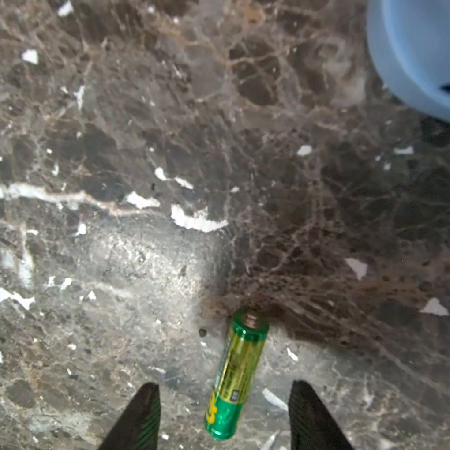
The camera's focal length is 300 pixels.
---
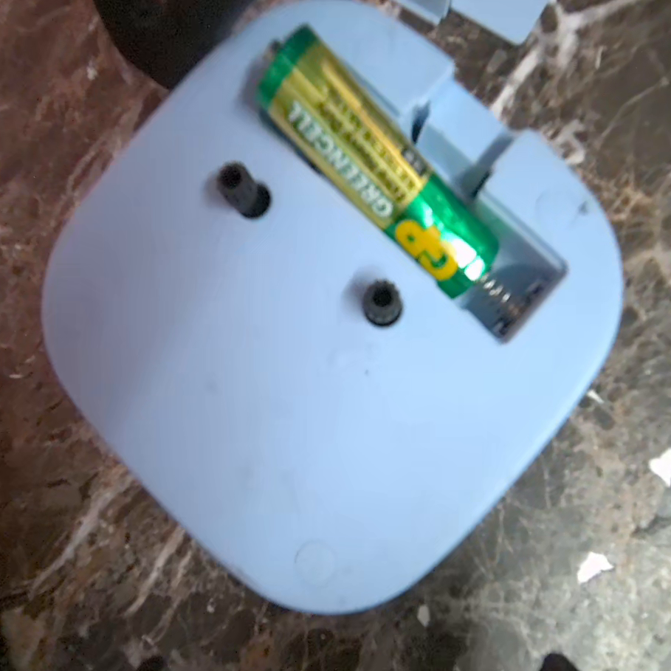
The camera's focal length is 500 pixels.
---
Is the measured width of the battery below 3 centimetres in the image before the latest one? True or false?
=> true
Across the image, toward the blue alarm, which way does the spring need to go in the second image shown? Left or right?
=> left
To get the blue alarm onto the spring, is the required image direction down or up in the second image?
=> up
